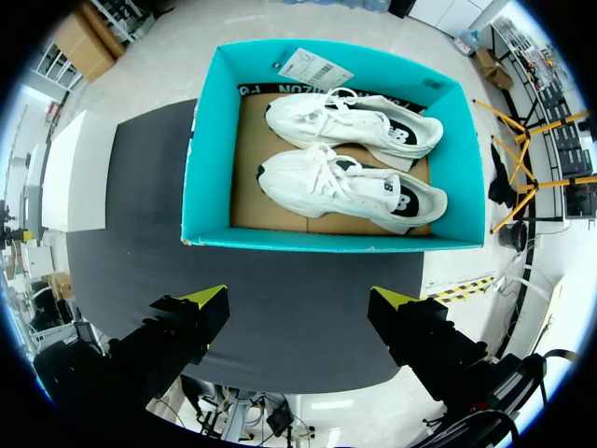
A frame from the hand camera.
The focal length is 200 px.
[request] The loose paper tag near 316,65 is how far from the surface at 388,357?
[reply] 612mm
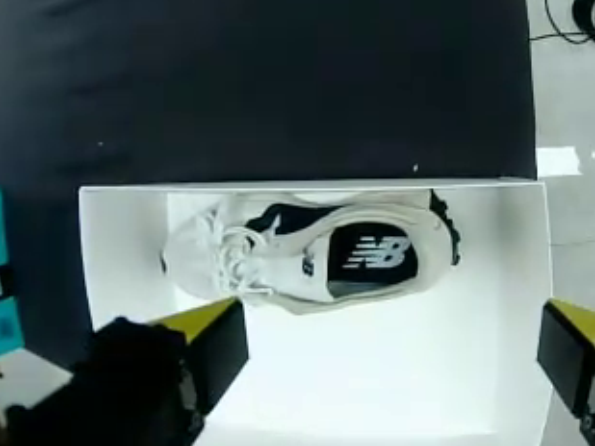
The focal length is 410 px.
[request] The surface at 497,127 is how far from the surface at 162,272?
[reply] 394mm
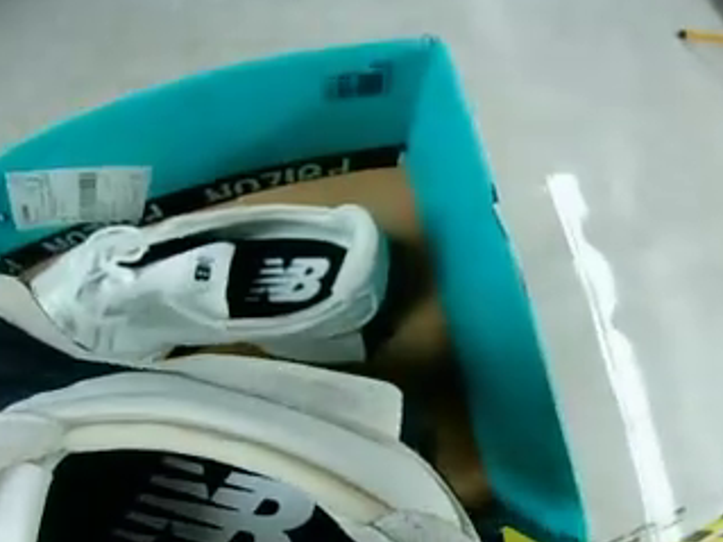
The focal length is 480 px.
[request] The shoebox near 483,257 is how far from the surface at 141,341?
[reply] 203mm
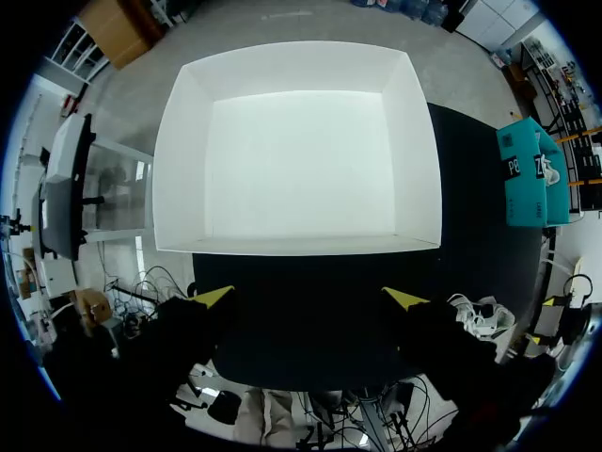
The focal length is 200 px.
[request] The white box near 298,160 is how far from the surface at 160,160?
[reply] 235mm
